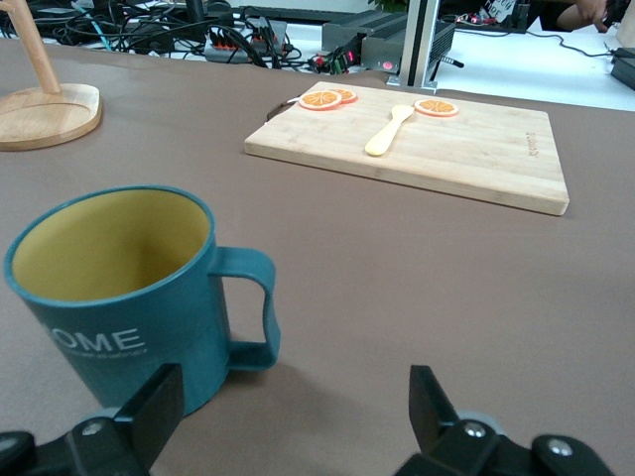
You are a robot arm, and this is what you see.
Query: Find the distance between point (89, 101) and the camera. (in centimetres)
Result: Point (89, 101) sits about 52.7 centimetres away.
Query: Is point (330, 140) more than 28 centimetres from where the picture was taken? (yes/no)
Result: Yes.
Query: How big is the depth gap between point (342, 297) and point (309, 446)? (in centimetres)
Result: Looks like 7.8 centimetres.
Query: In this photo, does point (149, 166) lie less than 100 centimetres from the point the shot was taken from? (yes/no)
Result: Yes.
